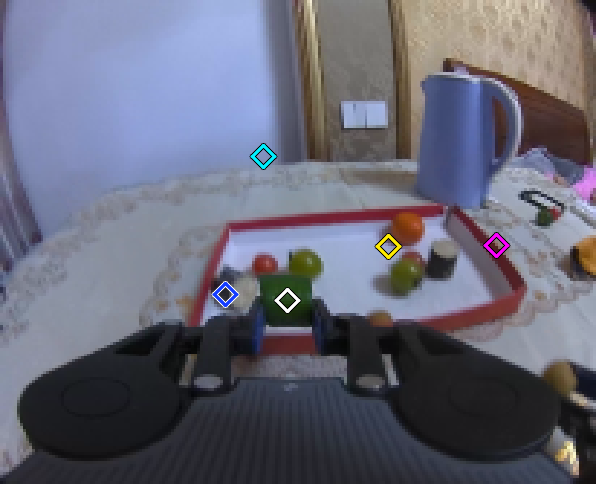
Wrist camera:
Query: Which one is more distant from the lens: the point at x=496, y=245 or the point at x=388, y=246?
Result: The point at x=388, y=246.
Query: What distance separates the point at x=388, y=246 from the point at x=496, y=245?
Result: 0.138 m.
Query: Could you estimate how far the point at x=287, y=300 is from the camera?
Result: 0.130 m.
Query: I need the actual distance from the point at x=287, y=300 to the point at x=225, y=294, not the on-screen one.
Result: 0.139 m.
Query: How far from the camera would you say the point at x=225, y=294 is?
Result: 0.254 m.
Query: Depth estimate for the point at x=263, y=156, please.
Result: 0.978 m.
